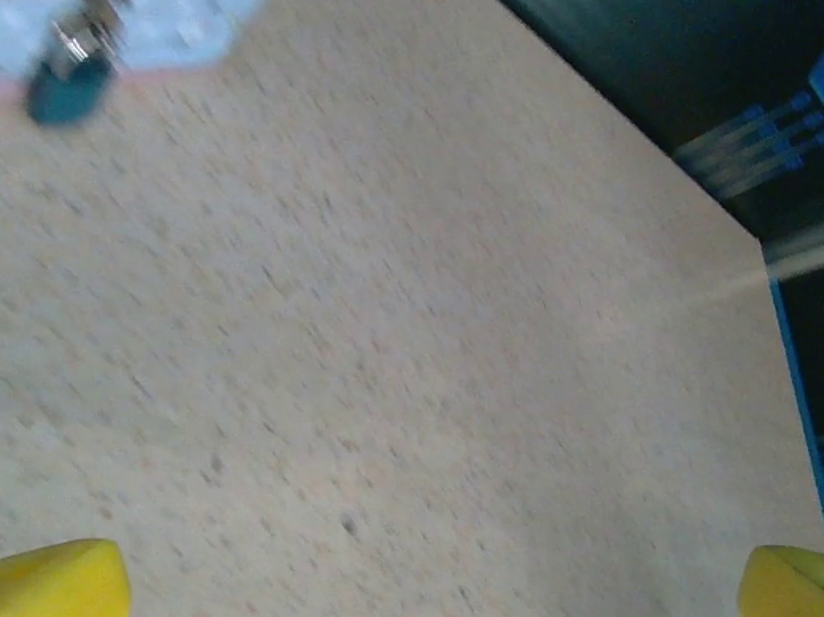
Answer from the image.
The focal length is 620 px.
The padlock at column 70, row 69 is to the right of the end effector, true? (yes/no) No
Check the wrist cam and decide if the hand goes up or down to aim at the padlock at column 70, row 69. up
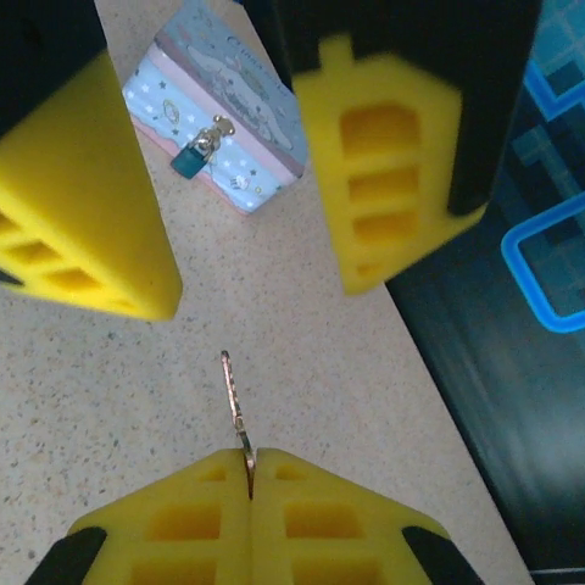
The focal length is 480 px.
The padlock at column 195, row 151 is to the right of the end effector, true? (yes/no) No
Check the wrist cam and decide if the hand goes up or down to aim at the tin at column 243, row 110. up
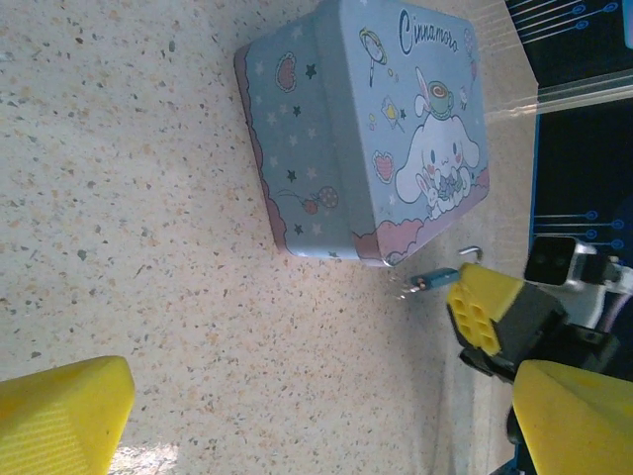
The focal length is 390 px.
The hook at column 471, row 250 is to the right of the end effector, true? (yes/no) Yes
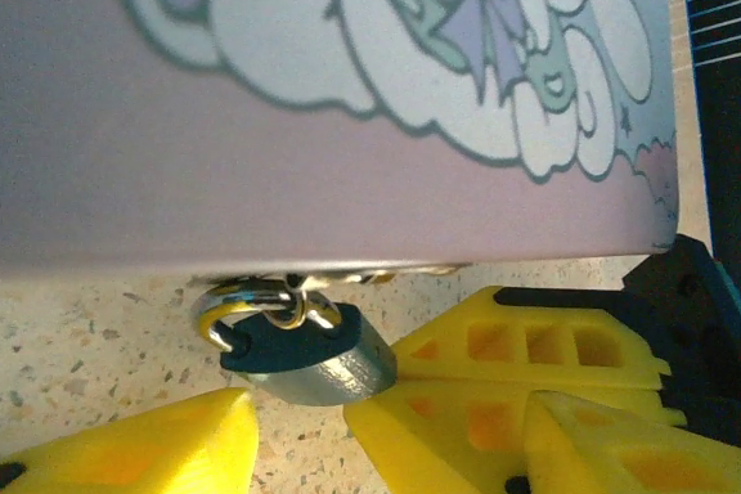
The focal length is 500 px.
The padlock at column 308, row 359 is to the right of the end effector, true? (yes/no) No
